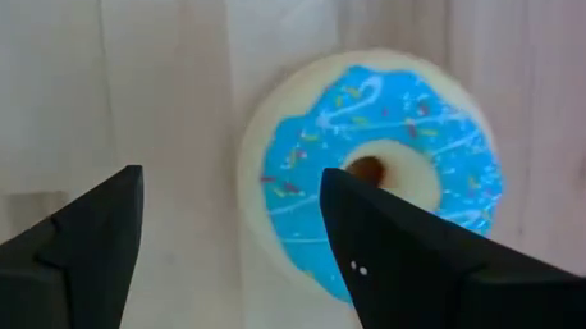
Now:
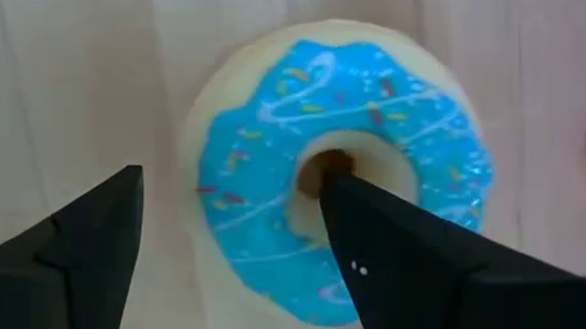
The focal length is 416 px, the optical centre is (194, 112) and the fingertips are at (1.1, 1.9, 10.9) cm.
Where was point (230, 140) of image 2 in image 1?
[294, 140]
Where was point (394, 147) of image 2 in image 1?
[424, 158]
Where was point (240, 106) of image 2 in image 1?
[303, 114]
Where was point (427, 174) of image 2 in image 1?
[450, 182]
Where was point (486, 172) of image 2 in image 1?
[498, 184]
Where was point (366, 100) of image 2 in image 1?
[405, 117]
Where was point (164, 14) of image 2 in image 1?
[236, 35]
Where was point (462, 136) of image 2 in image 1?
[480, 152]
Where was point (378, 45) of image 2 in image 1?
[416, 73]
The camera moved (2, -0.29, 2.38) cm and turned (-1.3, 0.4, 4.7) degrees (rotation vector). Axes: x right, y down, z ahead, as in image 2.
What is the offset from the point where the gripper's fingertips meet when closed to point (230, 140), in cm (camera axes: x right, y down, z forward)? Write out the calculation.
Same point in image 1: (294, 140)
Lens distortion: small
Without the rotation = (294, 140) rotated by (1.3, -0.4, -4.7) degrees = (292, 122)
Disparity in x = 292 - 230 = 62 px
Pixels from centre = 292 - 194 = 98 px
Depth = (focal length * move right - pixels from centre * move ahead) / disparity = (416 * 2 - 98 * 2.38) / 62 = (832 - 233.24) / 62 = 598.76 / 62 = 9.7 cm
Right of the camera = (x - centre x) * depth / focal length = (230 - 194) * 9.7 / 416 = 0.8 cm
Down from the camera = (y - centre y) * depth / focal length = (140 - 112) * 9.7 / 416 = 0.7 cm
From the fingertips = (right, down, depth) - fingertips = (0.8, 0.7, 9.7) - (1.1, 1.9, 10.9) = (-0.3, -1.2, -1.2) cm
Between the fingers? maybe
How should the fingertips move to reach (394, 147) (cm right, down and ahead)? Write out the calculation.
Same point in image 1: (424, 158)
Lens distortion: small
Without the rotation = (424, 158) rotated by (1.3, -0.4, -4.7) degrees = (422, 130)
Disparity in x = 422 - 394 = 28 px
Pixels from centre = 422 - 194 = 228 px
Depth = (focal length * move right - pixels from centre * move ahead) / disparity = (416 * 2 - 228 * 2.38) / 28 = (832 - 542.64) / 28 = 289.36 / 28 = 10.3 cm
Right of the camera = (x - centre x) * depth / focal length = (394 - 194) * 10.3 / 416 = 5.0 cm
Down from the camera = (y - centre y) * depth / focal length = (147 - 112) * 10.3 / 416 = 0.9 cm
From the fingertips = (right, down, depth) - fingertips = (5.0, 0.9, 10.3) - (1.1, 1.9, 10.9) = (3.9, -1.0, -0.6) cm
Between the fingers? maybe
